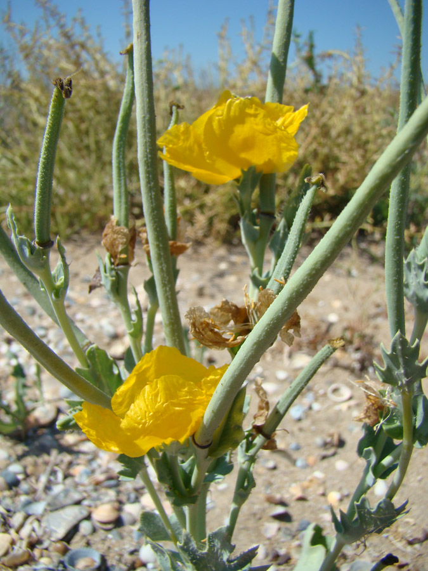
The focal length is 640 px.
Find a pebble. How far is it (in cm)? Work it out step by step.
Pixel: (64, 520)
Edges: (48, 530), (87, 507)
Size in the image = sqrt((87 - 48)**2 + (530 - 507)**2) = 45 px
Actual size ~ 2.7 cm
Depth = focal length * actual size / size in the image = 640 * 2.7 / 45 = 38.4 cm
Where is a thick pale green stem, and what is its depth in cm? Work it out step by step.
Pixel: (121, 145)
Edges: (119, 225), (130, 44)
Size in the image = sqrt((130 - 119)**2 + (225 - 44)**2) = 181 px
Actual size ~ 8.0 cm
Depth = focal length * actual size / size in the image = 640 * 8.0 / 181 = 28.3 cm
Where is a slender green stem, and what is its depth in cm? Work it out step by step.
Pixel: (273, 426)
Edges: (227, 532), (338, 342)
Size in the image = sqrt((338 - 227)**2 + (532 - 342)**2) = 220 px
Actual size ~ 9.4 cm
Depth = focal length * actual size / size in the image = 640 * 9.4 / 220 = 27.3 cm
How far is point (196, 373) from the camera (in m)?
0.244
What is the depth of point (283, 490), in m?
0.436
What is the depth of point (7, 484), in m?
0.413
